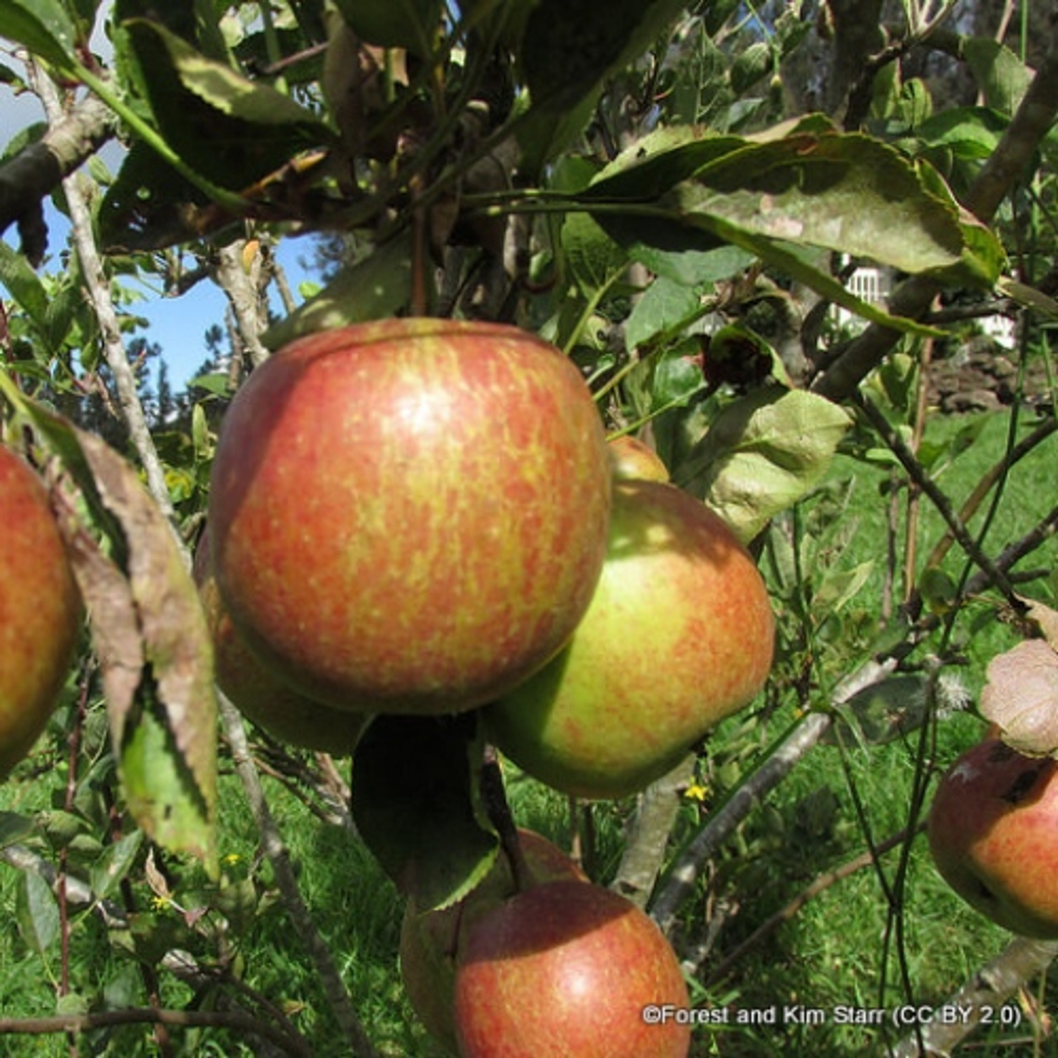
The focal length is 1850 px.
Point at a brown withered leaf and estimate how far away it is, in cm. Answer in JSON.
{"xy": [141, 642], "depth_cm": 30.9}
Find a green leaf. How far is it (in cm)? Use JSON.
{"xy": [827, 199], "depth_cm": 35.3}
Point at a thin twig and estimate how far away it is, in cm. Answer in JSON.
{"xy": [801, 903], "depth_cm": 68.4}
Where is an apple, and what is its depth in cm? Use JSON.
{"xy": [410, 512], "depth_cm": 34.3}
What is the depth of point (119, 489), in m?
0.31
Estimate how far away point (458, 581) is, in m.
0.35
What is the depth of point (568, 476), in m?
0.36
